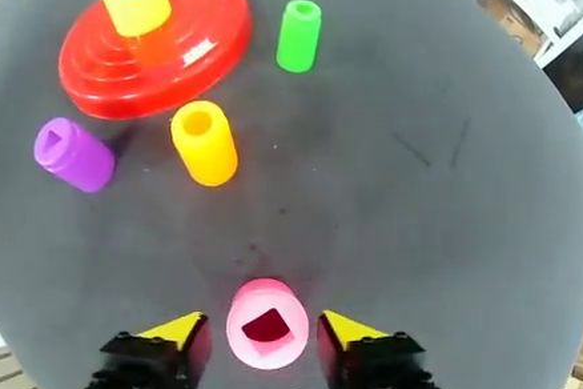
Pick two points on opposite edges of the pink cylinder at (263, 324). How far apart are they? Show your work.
Actual span ≈ 3.3 cm
Edges: (226, 324), (308, 324)
Span in the image = 308 − 226 = 82 px
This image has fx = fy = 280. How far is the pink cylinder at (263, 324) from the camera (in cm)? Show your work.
Distance = focal length × actual span ÷ span in the image = 280 × 3.3 ÷ 82 = 11.3 cm
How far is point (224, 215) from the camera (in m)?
0.170
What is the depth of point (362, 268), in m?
0.169
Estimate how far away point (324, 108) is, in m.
0.186
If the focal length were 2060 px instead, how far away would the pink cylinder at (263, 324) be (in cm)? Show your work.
Distance = focal length × actual span ÷ span in the image = 2060 × 3.3 ÷ 82 = 82.9 cm
